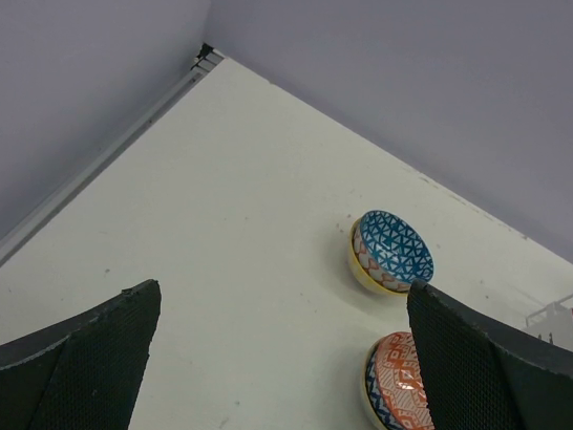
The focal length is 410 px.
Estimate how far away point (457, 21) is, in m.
0.596
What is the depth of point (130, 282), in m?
0.431
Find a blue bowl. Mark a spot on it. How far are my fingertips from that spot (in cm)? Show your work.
Where the fingertips would meet: at (278, 311), depth ≈ 14.8 cm
Blue bowl: at (398, 250), depth ≈ 57.0 cm
Ahead = object depth - fingertip depth = 57.0 - 14.8 = 42.2 cm
Right of the fingertips ≈ 14.3 cm
Down from the fingertips ≈ -1.5 cm
Total distance = √(ahead² + right² + down²) = √(42.2² + 14.3² + (-1.5)²) = 44.6 cm
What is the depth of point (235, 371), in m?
0.422
